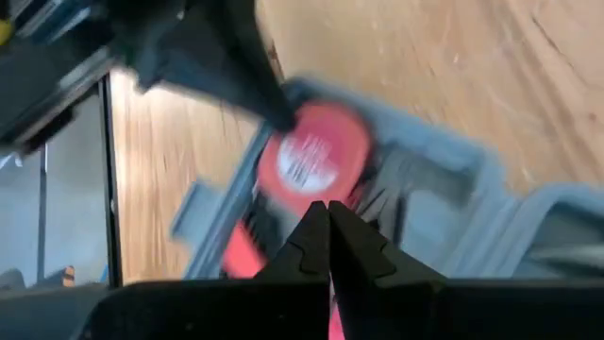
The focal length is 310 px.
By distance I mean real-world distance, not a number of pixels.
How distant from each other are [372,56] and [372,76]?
0.041ft

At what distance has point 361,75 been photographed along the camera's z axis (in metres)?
0.17

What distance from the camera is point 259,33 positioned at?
0.495 ft

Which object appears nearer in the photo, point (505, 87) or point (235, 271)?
point (505, 87)

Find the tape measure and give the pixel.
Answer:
(316, 151)

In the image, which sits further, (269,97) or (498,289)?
(269,97)

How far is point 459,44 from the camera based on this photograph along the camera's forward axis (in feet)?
0.49

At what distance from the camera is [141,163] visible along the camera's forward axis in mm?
249

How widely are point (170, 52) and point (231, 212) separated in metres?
0.10

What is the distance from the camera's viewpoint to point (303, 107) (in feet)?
0.57

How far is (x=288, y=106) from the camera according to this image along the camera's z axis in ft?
0.55

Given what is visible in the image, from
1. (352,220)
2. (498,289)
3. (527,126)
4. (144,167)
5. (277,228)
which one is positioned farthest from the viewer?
(144,167)

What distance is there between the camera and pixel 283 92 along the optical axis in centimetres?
16.7

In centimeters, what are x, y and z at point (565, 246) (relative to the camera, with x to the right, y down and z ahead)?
(10.0, 2.8, 11.3)

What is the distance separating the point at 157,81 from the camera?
0.482ft

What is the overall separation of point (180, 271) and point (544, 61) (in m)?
0.23

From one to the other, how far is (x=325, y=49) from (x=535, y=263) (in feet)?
0.49

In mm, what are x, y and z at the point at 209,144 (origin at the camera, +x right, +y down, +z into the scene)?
(-63, -19, 215)
